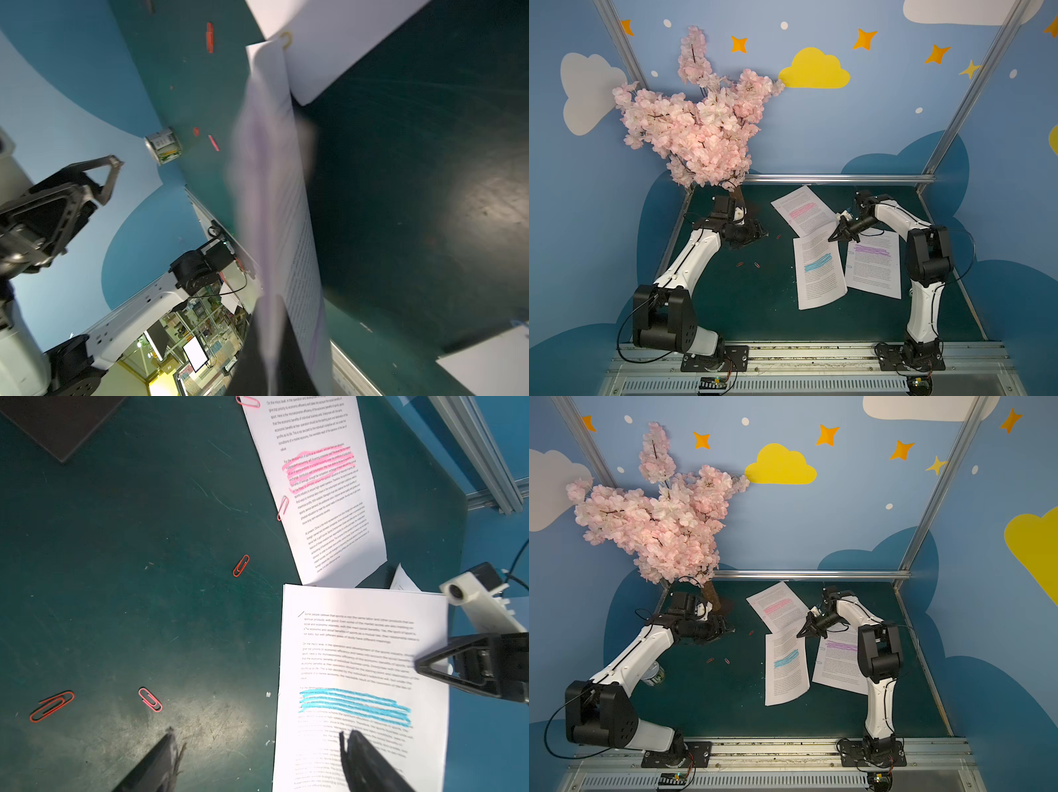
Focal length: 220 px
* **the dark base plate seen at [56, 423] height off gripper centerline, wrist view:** 12.7 cm up
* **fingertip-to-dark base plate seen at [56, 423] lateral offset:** 14.4 cm to the left
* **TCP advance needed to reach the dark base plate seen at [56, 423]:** 13.5 cm
